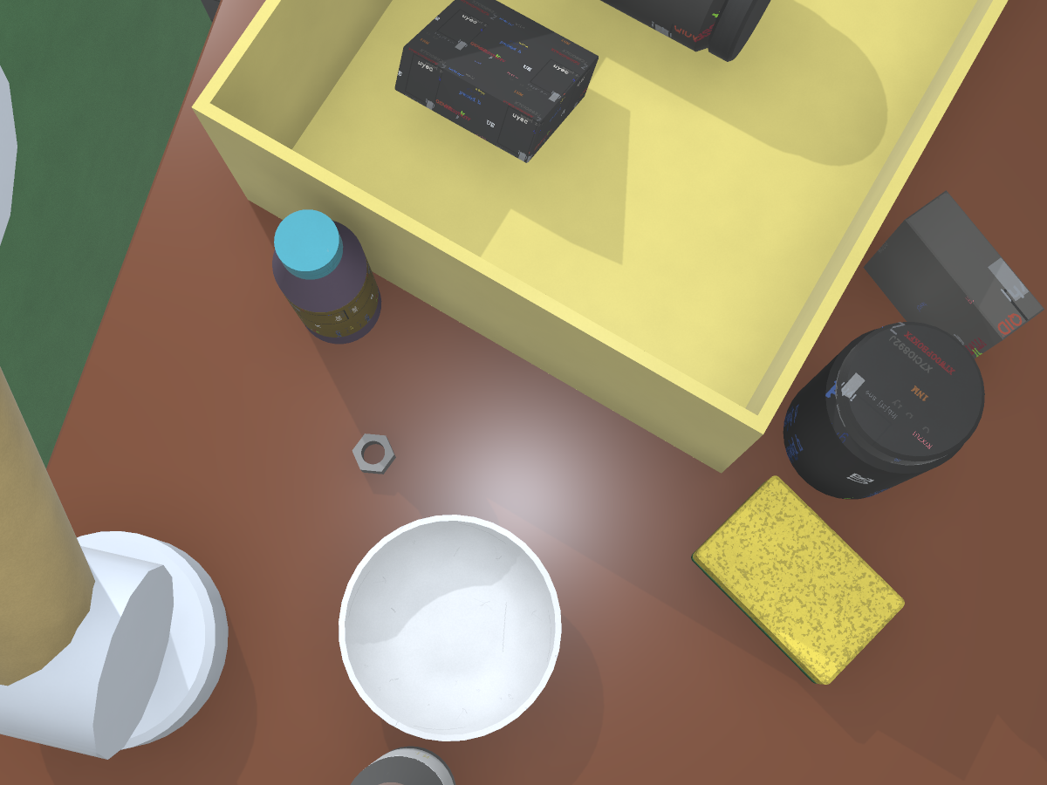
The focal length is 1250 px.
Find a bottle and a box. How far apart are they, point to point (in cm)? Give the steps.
Bottle: pixel (325, 276), depth ≈ 59.0 cm
Box: pixel (952, 277), depth ≈ 60.5 cm
Gap in the image plane ≈ 30.0 cm
Depth gap = 60.5 - 59.0 = 1.5 cm
Straight-line distance = sqrt(gap in the image plane^2 + depth gap^2) = sqrt(30.0^2 + 1.5^2) = 30.0 cm
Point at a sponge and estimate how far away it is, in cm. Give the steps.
Pixel: (797, 581)
Edge pixels: (731, 514), (864, 647)
Size in the image = sqrt((864 - 731)^2 + (647 - 514)^2) = 188 px
Actual size ≈ 9.2 cm
Distance from the camera = focal length * actual size / size in the image = 1250 * 9.2 / 188 = 61.2 cm
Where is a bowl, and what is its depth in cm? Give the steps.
Pixel: (449, 628)
Edge pixels: (399, 728), (500, 527)
Size in the image = sqrt((500 - 399)^2 + (728 - 527)^2) = 225 px
Actual size ≈ 10.9 cm
Distance from the camera = focal length * actual size / size in the image = 1250 * 10.9 / 225 = 60.6 cm
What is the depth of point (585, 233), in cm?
68.8
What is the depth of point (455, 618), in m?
0.645
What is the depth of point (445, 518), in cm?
62.9
